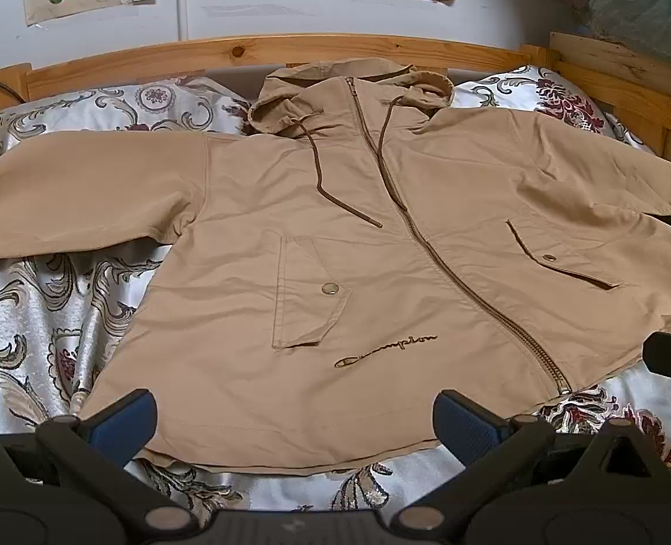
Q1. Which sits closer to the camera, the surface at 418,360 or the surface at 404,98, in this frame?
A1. the surface at 418,360

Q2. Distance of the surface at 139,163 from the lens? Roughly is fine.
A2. 18 inches

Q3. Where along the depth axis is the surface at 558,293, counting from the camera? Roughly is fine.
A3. 15 inches

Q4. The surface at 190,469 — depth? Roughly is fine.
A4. 8 inches

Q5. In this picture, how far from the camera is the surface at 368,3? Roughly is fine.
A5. 28 inches

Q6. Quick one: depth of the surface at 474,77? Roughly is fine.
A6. 30 inches

